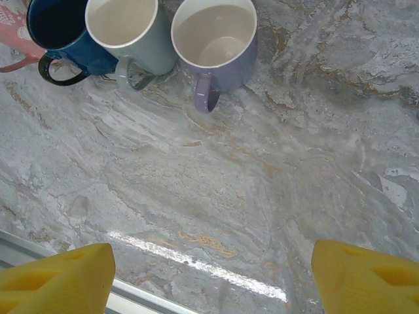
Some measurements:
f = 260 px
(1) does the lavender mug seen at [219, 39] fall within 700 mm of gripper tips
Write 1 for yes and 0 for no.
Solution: 1
